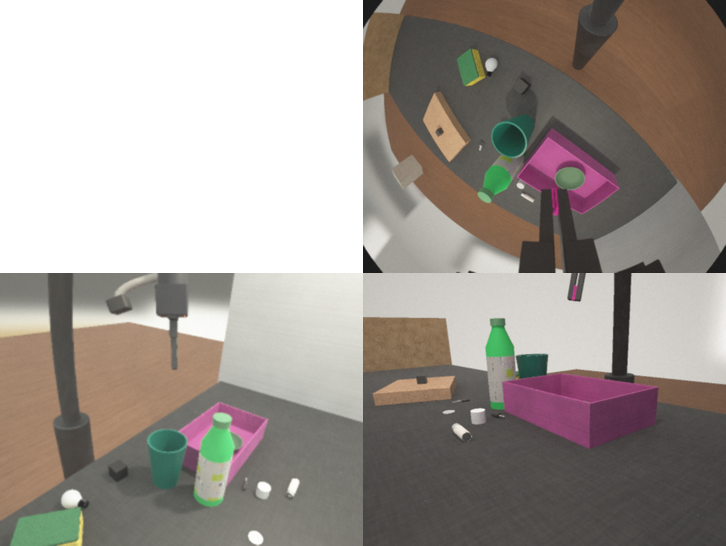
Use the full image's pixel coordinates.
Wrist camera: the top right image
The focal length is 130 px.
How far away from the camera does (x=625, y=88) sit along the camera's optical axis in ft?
2.75

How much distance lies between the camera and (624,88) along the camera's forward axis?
0.84 m

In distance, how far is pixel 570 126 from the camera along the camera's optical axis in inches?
12.30

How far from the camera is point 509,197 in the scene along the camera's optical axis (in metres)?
0.46

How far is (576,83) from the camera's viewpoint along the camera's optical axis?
0.27 meters

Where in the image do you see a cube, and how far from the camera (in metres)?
(521, 86), 0.269 metres

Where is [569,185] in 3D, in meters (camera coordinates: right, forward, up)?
(0.073, 0.367, -0.146)

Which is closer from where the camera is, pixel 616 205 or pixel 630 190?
pixel 630 190

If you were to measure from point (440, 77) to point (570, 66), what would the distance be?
0.83 m

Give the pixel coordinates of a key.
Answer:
(481, 144)

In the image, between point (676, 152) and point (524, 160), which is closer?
point (524, 160)

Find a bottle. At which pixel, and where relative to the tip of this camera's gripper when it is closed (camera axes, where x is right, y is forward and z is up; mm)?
[499, 176], offset (-99, 116, -22)

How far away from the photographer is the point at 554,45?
0.82 meters

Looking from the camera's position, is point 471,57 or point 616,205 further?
point 616,205

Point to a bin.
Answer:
(560, 159)

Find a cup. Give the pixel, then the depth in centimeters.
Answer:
(512, 135), 31.0 centimeters

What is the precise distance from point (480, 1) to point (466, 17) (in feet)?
0.71

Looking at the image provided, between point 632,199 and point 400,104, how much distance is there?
1.28 meters

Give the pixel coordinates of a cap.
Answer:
(521, 184)

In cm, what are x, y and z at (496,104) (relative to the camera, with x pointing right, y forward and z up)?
(-12.7, 32.6, 8.4)

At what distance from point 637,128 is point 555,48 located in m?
0.93

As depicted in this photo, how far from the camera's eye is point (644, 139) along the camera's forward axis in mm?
948

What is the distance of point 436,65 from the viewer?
307mm
